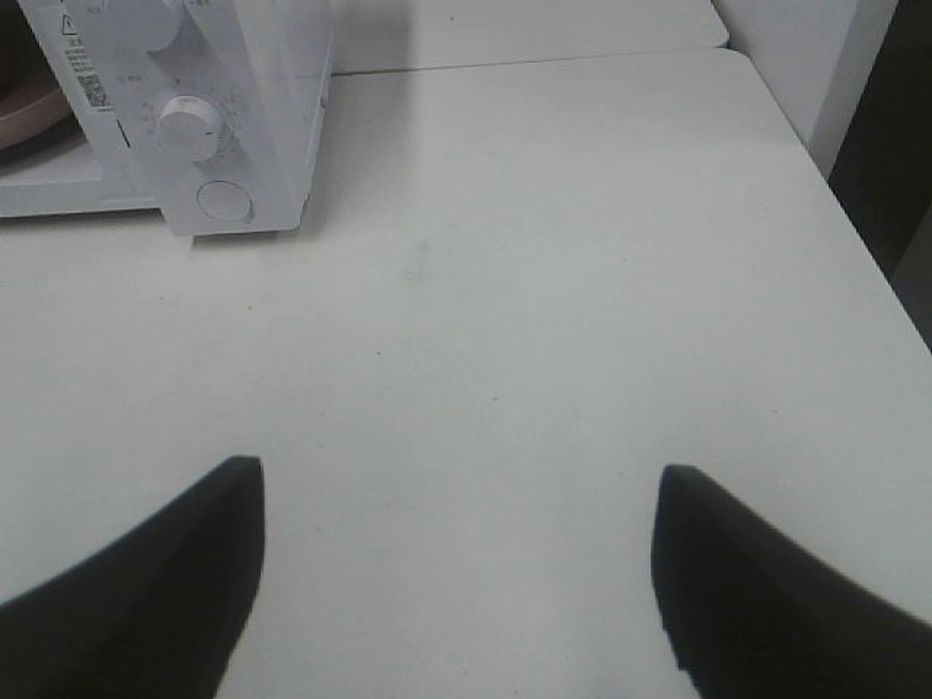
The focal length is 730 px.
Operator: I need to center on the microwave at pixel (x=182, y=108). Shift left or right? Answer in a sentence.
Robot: To grasp the microwave at pixel (x=182, y=108), the jaws have to slide left.
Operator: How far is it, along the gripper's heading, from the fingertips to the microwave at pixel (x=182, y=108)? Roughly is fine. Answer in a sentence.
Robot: Projected onto the approach axis, the distance from the fingertips to the microwave at pixel (x=182, y=108) comes to 36 centimetres.
